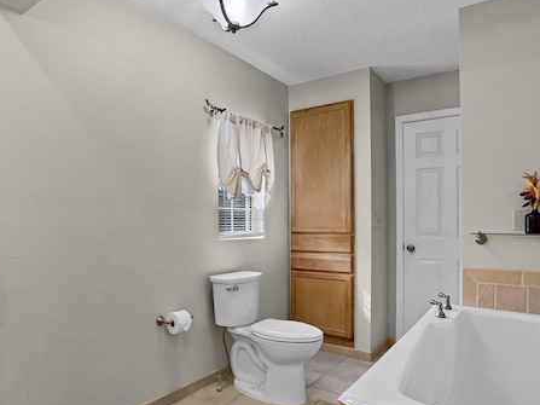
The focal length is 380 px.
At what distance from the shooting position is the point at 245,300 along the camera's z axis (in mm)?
2717

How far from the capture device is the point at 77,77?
1.96m

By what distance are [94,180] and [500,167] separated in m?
2.30

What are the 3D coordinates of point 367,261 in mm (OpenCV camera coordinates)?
(823, 507, 3285)

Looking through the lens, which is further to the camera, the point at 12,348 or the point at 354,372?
the point at 354,372

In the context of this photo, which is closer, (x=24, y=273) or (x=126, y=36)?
(x=24, y=273)

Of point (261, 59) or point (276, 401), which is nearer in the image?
point (276, 401)

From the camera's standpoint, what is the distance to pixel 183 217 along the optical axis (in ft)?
8.25

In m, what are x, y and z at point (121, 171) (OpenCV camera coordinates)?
(-0.84, -0.18, 2.14)

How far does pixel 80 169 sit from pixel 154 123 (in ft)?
1.89

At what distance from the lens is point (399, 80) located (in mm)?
3669

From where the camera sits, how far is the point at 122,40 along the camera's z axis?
2194 millimetres

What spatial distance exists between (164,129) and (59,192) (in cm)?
79

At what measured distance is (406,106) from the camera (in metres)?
3.63

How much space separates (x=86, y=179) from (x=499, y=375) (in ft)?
7.63

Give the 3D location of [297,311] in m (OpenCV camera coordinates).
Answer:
(0.25, 1.02, 3.57)

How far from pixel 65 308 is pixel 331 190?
2.33 m

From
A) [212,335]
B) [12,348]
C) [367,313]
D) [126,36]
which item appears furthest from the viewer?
[367,313]

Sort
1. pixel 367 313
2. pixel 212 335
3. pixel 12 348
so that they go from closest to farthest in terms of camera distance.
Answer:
pixel 12 348 → pixel 212 335 → pixel 367 313

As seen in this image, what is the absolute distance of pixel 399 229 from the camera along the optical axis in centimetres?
359

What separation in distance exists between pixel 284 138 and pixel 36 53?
2.23 metres

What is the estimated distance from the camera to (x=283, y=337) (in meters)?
2.36

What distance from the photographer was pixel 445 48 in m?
3.03
